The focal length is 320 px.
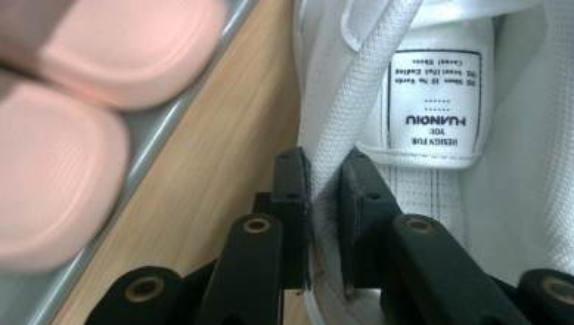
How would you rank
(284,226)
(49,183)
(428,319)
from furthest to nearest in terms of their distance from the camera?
(49,183) → (284,226) → (428,319)

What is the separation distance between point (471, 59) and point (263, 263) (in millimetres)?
132

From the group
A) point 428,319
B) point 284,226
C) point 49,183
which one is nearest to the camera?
point 428,319

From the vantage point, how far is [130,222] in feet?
0.534

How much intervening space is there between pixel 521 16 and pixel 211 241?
16.2 centimetres

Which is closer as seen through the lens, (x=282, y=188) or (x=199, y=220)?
(x=282, y=188)

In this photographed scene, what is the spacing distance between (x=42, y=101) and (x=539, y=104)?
0.202 metres

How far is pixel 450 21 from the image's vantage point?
0.459 ft

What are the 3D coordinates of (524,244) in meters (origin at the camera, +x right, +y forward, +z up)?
(0.078, 0.104, -0.027)

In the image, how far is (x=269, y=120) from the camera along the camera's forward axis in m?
0.170

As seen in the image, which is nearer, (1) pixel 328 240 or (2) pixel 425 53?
(1) pixel 328 240

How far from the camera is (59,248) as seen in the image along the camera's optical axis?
135mm

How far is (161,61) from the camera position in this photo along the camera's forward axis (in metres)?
0.149

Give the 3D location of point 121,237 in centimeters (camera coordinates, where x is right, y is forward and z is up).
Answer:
(-8.4, 16.1, -3.8)

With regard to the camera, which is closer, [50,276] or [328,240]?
[328,240]

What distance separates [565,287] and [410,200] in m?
0.091

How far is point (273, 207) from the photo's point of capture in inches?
3.12

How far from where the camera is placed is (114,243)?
0.527 feet

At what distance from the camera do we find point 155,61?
0.487ft

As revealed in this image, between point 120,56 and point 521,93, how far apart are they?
0.168 metres

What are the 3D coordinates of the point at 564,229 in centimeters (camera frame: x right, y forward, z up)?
(8.1, 9.2, -2.0)

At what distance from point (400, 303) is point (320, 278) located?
0.032m

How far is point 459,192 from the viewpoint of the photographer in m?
0.147
